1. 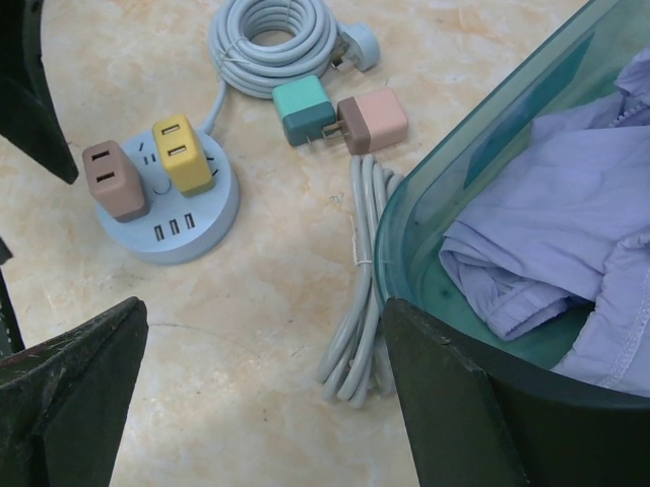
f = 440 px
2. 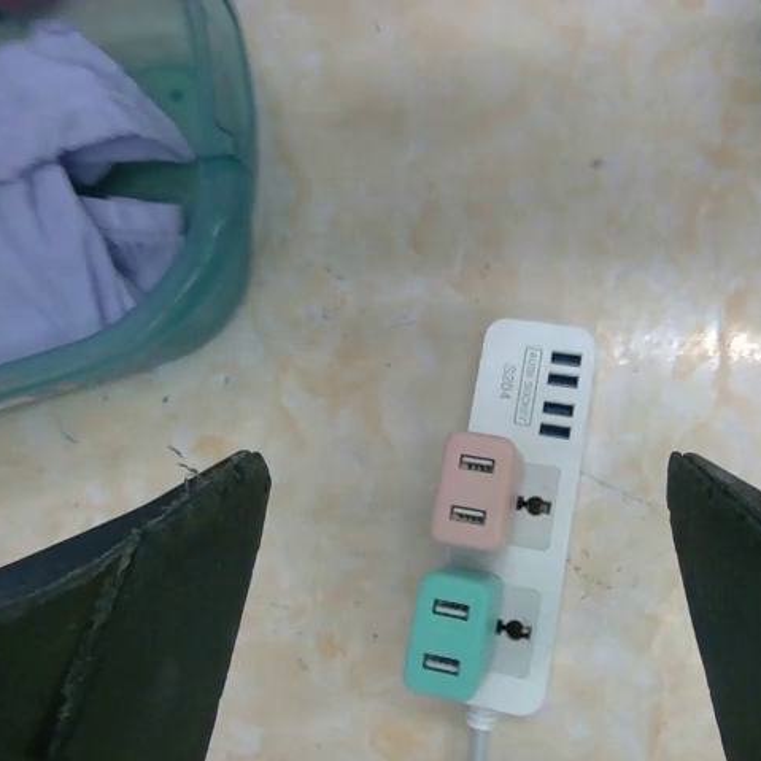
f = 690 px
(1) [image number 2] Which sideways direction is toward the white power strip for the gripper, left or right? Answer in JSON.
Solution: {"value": "right"}
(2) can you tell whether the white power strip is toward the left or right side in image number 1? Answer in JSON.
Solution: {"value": "left"}
